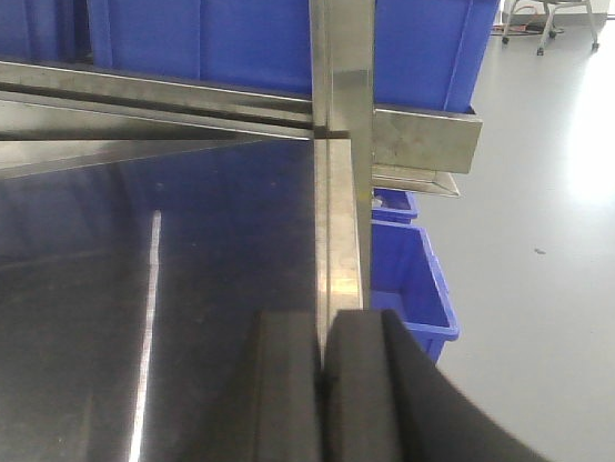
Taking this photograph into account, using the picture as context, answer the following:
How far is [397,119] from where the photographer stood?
63.0cm

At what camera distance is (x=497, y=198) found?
9.062 feet

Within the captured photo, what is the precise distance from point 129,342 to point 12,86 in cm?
39.6

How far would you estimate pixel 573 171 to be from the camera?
3.006 m

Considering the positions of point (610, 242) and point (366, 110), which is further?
point (610, 242)

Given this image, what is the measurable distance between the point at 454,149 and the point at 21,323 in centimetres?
49.7

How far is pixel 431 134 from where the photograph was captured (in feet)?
2.107

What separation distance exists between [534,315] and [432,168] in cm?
147.9

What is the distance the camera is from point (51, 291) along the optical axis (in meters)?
0.350

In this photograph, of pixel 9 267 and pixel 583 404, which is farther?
pixel 583 404

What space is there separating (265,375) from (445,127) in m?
0.584

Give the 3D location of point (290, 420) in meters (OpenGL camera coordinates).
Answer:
(-0.003, -0.028, -0.085)

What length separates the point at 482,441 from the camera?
0.075m

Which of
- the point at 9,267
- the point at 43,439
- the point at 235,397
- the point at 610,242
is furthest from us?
the point at 610,242

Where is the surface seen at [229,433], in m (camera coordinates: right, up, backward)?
(-0.011, -0.029, -0.082)

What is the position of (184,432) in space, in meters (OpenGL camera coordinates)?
(-0.056, -0.092, -0.262)

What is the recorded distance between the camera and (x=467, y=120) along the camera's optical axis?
2.066 ft

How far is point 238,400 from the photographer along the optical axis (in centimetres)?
8.9

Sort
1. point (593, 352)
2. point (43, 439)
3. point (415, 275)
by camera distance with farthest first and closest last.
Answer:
point (593, 352)
point (415, 275)
point (43, 439)

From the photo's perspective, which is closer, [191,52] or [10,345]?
[10,345]

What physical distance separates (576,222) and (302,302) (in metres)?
2.503

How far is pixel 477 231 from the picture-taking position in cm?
248.5

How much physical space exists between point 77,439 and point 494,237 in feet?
7.776
